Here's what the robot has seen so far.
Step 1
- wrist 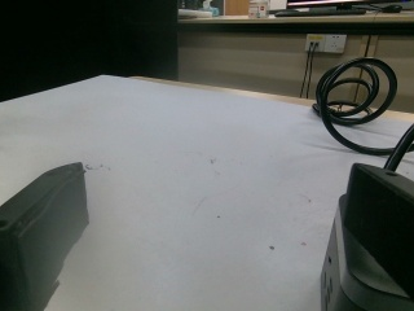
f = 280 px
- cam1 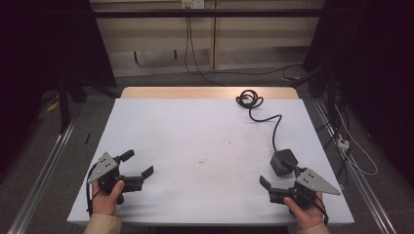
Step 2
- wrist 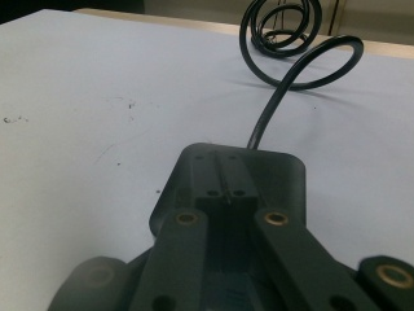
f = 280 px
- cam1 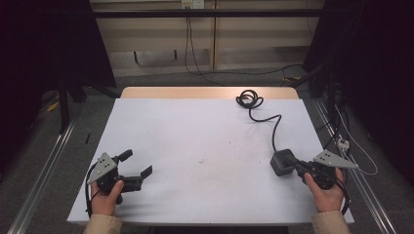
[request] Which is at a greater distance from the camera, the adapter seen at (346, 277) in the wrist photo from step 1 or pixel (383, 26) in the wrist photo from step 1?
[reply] Pixel (383, 26) in the wrist photo from step 1.
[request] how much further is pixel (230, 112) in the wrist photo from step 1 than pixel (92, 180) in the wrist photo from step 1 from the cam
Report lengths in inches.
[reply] Roughly 6 inches.
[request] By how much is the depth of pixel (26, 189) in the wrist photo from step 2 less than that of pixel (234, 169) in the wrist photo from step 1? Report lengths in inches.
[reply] 3 inches.
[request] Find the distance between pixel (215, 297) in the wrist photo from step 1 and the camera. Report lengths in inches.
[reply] Roughly 6 inches.
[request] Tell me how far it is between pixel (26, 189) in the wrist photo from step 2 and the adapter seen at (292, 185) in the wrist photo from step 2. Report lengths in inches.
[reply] Roughly 8 inches.
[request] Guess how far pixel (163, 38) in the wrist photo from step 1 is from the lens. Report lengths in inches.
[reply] Roughly 54 inches.
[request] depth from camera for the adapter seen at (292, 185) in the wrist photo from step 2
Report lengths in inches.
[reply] Roughly 4 inches.
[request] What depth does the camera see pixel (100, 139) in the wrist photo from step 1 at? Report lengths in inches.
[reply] Roughly 14 inches.
